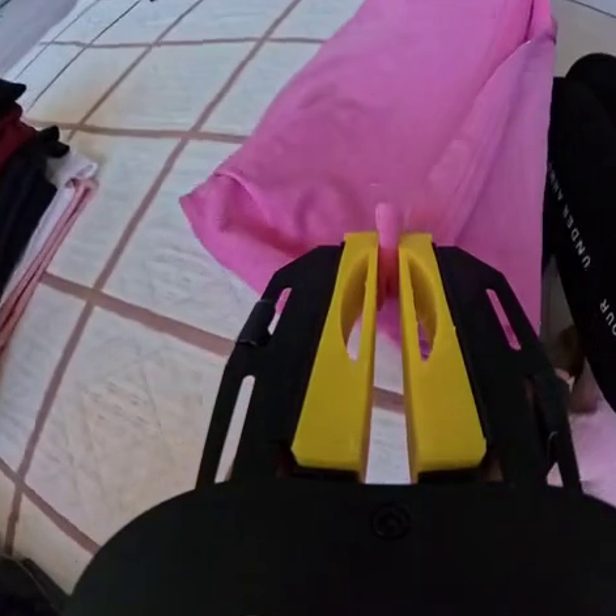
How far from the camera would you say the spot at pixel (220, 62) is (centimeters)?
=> 37.6 cm
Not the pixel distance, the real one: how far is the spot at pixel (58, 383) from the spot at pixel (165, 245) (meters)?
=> 0.147 m
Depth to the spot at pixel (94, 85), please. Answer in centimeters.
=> 41.8 cm
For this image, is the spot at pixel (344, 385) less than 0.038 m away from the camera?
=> no
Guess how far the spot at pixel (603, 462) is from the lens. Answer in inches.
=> 13.6 in
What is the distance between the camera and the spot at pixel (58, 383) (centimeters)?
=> 26.7 cm
